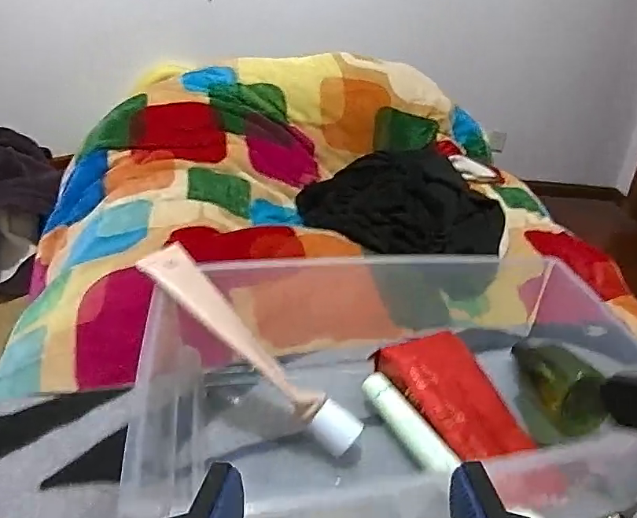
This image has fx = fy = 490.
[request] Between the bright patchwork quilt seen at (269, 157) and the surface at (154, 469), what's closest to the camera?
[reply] The surface at (154, 469).
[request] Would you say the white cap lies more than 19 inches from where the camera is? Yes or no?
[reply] No.
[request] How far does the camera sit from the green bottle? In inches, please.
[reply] Approx. 9.3 inches.
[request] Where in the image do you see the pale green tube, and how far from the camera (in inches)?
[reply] (412, 426), 9.4 inches
